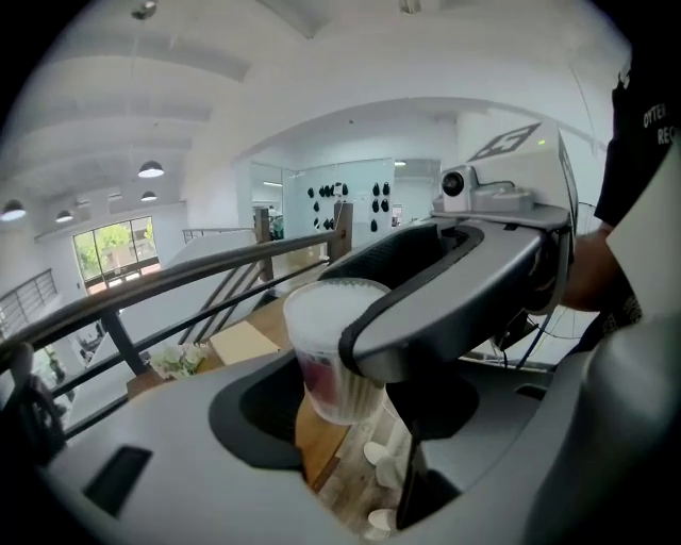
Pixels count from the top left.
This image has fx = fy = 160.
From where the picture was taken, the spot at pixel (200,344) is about 44 centimeters away.
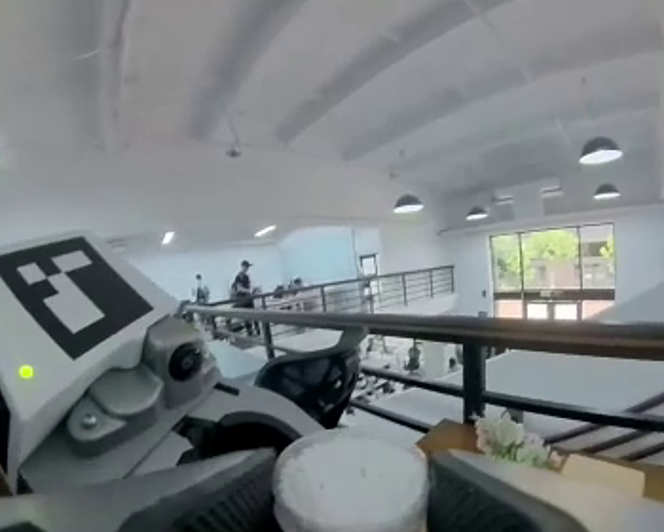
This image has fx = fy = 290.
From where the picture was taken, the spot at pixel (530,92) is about 331 centimeters away.
